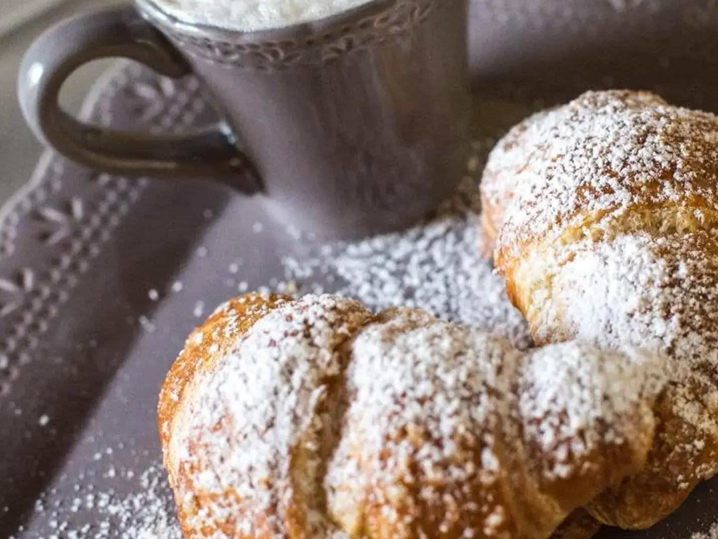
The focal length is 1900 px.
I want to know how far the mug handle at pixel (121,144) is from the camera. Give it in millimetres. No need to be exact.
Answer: 424
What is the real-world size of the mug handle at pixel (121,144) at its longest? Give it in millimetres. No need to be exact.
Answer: 58
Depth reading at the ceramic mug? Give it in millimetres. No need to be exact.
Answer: 399
